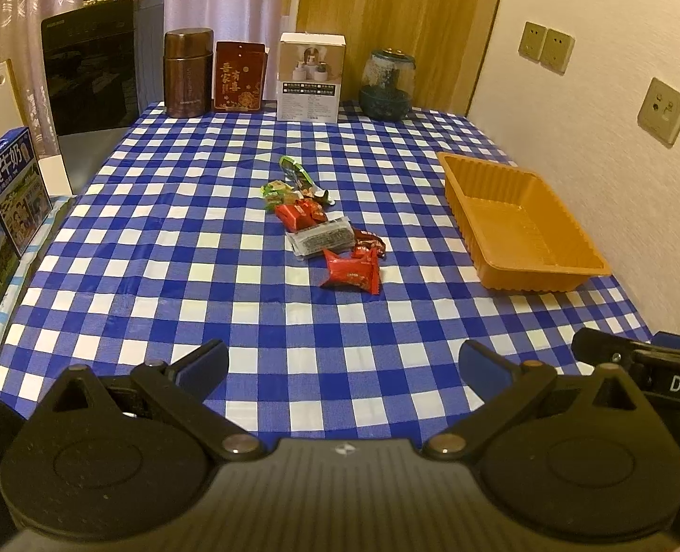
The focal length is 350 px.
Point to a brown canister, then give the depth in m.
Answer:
(187,72), 0.601 m

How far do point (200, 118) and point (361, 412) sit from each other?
26.53 inches

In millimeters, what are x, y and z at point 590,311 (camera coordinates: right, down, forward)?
(359, 57, 412)

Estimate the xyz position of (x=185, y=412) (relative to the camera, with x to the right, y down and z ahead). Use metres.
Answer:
(-0.035, 0.031, 0.070)

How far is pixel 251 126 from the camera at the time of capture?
667 millimetres

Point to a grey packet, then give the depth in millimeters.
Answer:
[321, 237], 423 millimeters

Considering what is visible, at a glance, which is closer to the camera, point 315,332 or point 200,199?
point 315,332

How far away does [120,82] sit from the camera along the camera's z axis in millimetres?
717

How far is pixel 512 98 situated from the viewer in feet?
2.298

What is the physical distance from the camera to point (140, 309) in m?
0.328

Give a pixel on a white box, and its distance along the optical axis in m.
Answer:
[310, 78], 0.643 m

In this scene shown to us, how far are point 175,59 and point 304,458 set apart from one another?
2.558 ft

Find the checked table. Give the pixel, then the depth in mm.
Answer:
(163,260), 381 mm

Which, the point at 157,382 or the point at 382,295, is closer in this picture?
the point at 157,382

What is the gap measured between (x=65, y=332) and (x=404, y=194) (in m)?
0.515

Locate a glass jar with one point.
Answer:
[387, 85]

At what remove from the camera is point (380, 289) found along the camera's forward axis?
1.312 ft

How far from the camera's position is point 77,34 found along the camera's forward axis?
56.6 centimetres

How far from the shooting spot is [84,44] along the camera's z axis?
1.956 ft

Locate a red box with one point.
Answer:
(239, 75)

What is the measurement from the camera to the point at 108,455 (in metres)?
0.050

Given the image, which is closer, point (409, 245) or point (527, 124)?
point (409, 245)

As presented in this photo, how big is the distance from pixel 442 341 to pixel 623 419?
0.308 meters
